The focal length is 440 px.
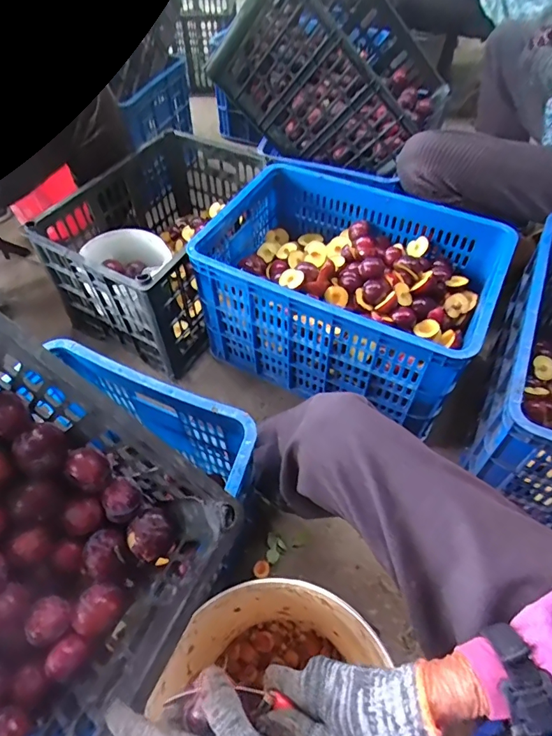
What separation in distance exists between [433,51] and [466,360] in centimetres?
201.6

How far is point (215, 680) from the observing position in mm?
327

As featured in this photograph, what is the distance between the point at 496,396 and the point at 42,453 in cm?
68.9

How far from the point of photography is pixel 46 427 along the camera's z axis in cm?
50.2

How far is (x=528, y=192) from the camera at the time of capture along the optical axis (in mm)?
876

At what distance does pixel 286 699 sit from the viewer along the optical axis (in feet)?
1.12

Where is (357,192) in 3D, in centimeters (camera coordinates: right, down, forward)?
(17.3, -37.3, 93.4)

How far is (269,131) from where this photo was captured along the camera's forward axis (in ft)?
3.60

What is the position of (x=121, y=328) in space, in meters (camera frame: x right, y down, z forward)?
(-0.349, -0.090, 0.991)

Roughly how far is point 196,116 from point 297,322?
1242 mm

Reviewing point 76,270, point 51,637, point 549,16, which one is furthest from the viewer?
point 549,16

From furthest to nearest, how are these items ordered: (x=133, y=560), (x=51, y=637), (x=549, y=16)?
1. (x=549, y=16)
2. (x=133, y=560)
3. (x=51, y=637)

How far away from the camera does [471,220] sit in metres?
0.86

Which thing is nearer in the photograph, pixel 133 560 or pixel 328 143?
pixel 133 560

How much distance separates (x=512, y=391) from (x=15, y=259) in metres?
1.22

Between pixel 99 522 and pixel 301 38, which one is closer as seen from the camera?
pixel 99 522

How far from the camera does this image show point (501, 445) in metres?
0.65

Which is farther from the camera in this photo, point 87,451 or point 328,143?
point 328,143

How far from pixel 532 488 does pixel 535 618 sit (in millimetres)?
429

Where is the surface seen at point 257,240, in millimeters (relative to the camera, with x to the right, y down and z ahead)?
(-45, -308, 1060)

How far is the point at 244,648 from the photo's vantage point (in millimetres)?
690

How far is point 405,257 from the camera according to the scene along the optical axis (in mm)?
866

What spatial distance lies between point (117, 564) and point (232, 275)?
0.49 metres
